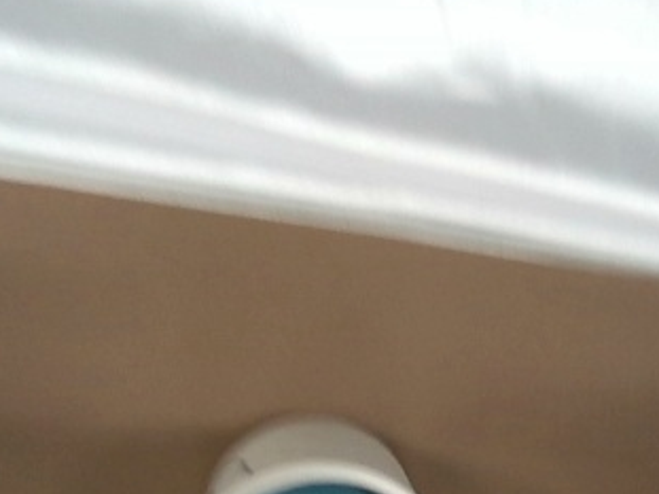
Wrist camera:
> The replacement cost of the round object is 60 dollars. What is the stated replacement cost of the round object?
The stated replacement cost is 60 dollars.
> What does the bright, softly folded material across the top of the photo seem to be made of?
It seems to be made of fabric.
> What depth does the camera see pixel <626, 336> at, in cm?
33.8
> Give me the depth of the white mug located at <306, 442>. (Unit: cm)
29.4
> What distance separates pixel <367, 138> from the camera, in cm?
32.7
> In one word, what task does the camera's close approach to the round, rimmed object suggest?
Grasping
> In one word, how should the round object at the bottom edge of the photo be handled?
Gently
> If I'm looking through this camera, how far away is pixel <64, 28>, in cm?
31.9
